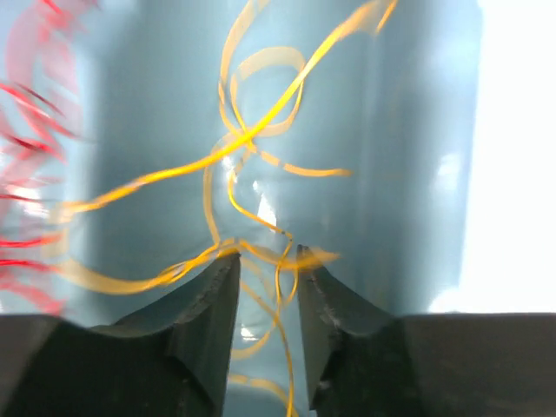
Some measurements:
The depth at the spot at pixel column 539, row 80 is 20.5 cm.
The depth at the spot at pixel column 84, row 241 is 19.5 cm.
The spot at pixel column 196, row 174 sits 19.5 cm from the camera.
The z-distance from the camera to the spot at pixel column 523, row 57 is 20.5 cm.
The camera sees the spot at pixel column 260, row 266 at a depth of 19.8 cm.
The depth at the spot at pixel column 290, row 103 is 19.2 cm.
The camera sees the spot at pixel column 164, row 187 at a depth of 19.5 cm.
The spot at pixel column 164, row 187 lies at a distance from the spot at pixel column 290, row 103 of about 8.5 cm.
